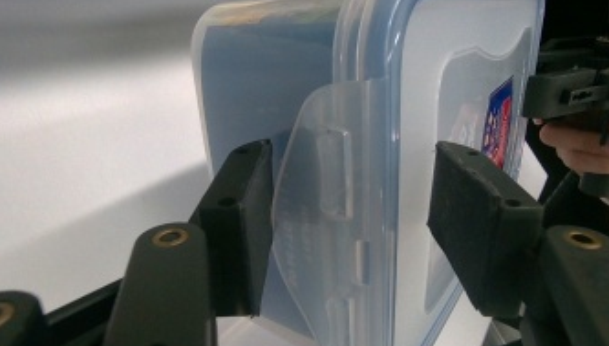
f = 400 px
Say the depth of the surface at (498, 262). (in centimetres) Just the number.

7.6

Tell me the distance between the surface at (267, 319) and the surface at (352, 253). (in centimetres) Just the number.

7.0

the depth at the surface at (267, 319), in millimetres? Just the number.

154

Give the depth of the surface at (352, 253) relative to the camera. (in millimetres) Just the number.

101

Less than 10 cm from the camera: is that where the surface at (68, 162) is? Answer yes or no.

No.

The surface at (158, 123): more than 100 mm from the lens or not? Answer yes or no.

Yes.

